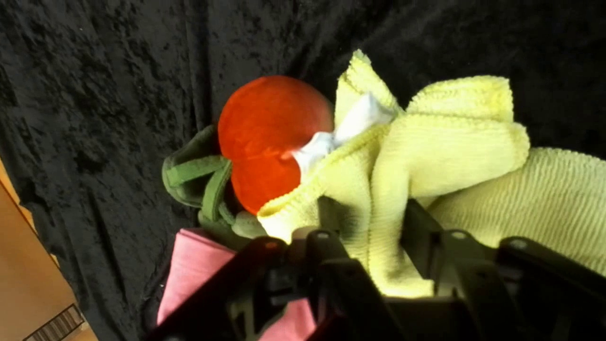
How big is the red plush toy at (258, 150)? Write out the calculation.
Physical size ≈ 6.6 cm
Endpoints: (234, 191), (300, 80)
Apparent size = √((300 − 234)² + (191 − 80)²) = 129 px
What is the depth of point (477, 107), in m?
0.13
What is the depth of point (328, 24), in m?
0.19
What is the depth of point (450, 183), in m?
0.14
